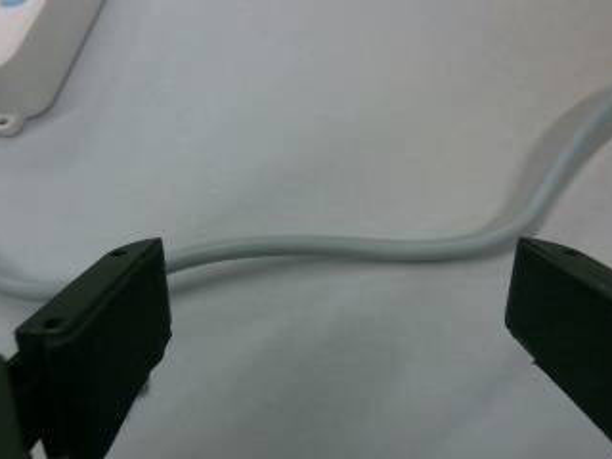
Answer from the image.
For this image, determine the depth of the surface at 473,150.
approximately 168 mm
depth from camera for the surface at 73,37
approximately 203 mm
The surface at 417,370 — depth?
approximately 129 mm
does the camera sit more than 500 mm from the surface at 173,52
no
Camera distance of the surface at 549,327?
approximately 82 mm
